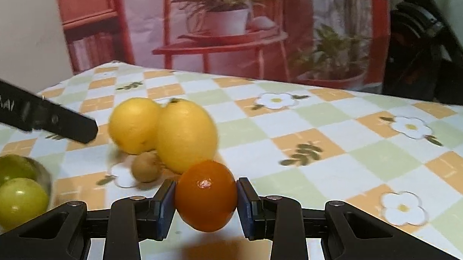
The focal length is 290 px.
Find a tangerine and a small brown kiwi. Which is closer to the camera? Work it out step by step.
Tangerine: at (205, 191), depth ≈ 12.9 cm
Small brown kiwi: at (145, 169), depth ≈ 23.0 cm
Comparison: 12.9 < 23.0
Answer: tangerine
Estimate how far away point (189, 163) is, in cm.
22.2
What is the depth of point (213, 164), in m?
0.142
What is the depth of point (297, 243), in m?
0.069
